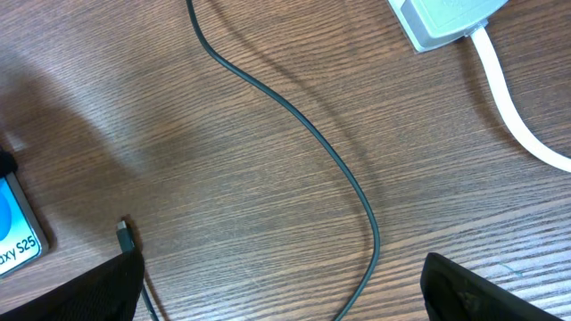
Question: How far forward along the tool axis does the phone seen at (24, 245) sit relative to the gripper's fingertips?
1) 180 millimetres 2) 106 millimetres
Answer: 2)

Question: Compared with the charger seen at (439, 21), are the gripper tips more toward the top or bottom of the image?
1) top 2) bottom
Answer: 2)

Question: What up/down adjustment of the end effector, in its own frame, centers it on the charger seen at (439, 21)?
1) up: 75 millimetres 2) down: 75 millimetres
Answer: 1)

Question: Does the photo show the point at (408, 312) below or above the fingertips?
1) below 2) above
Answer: 1)

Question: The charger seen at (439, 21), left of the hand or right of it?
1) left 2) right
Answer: 2)

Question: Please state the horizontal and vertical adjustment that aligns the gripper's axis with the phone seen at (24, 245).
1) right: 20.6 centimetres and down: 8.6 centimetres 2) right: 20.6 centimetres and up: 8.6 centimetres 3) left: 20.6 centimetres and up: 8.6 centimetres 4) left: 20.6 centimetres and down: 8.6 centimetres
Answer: 4)

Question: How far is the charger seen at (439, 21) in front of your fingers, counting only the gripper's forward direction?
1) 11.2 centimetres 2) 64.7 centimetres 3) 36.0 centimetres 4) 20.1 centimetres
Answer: 1)

